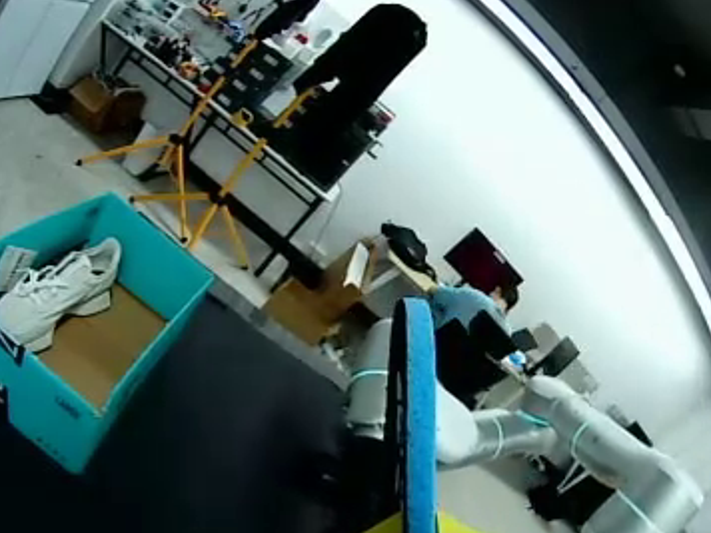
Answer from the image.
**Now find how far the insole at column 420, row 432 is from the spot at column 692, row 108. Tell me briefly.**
Somewhere around 10.0 feet.

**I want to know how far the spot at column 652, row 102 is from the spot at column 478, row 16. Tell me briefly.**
My estimate is 4.6 feet.

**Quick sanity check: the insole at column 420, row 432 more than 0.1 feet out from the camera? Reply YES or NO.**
YES

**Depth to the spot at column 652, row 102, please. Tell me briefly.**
Roughly 7.7 feet from the viewpoint.

